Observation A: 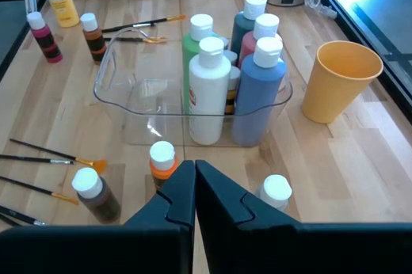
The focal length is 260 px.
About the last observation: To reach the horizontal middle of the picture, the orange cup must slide left.
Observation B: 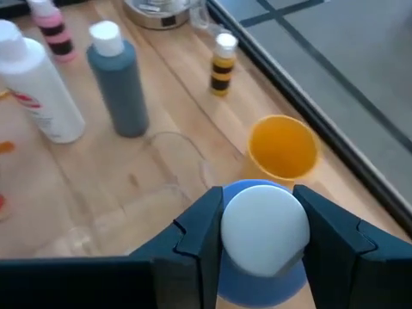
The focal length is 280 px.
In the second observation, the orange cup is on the right.
